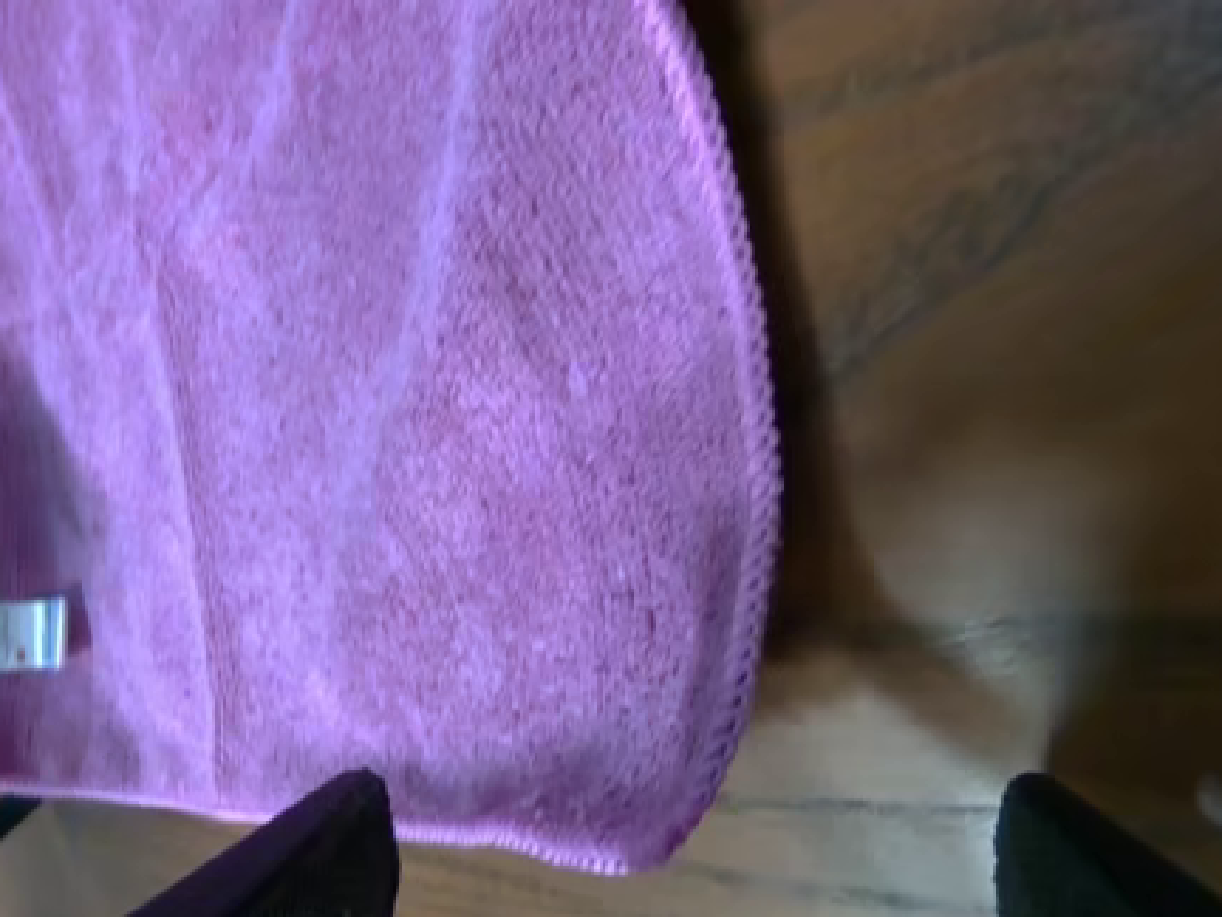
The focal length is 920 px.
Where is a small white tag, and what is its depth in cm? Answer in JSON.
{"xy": [18, 624], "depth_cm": 28.3}
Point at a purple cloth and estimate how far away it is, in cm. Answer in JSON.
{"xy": [343, 278], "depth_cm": 17.3}
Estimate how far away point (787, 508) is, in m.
0.116
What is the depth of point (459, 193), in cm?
14.6
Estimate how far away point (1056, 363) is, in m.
0.094
